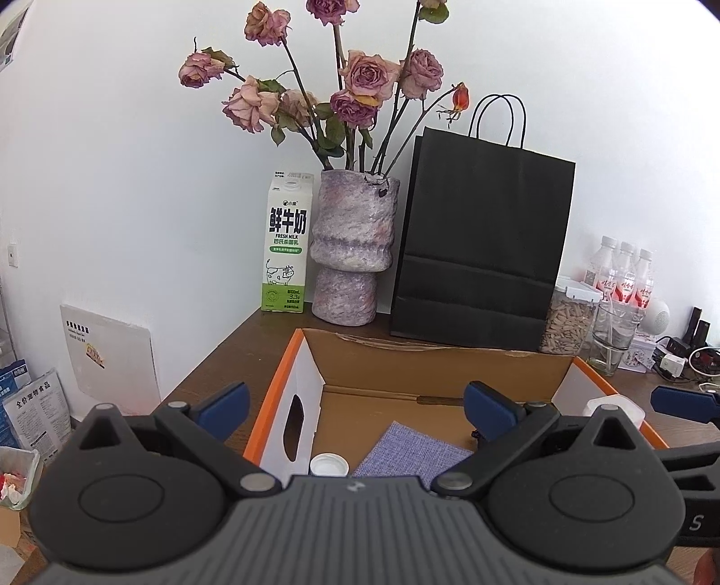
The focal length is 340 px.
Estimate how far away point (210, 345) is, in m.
0.72
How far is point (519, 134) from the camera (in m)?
0.51
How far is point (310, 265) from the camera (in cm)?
56.2
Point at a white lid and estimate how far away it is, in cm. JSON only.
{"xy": [573, 289], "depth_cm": 46.8}
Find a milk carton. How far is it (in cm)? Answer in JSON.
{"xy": [291, 190], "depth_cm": 50.2}
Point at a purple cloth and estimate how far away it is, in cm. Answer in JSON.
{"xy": [403, 452], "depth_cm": 27.0}
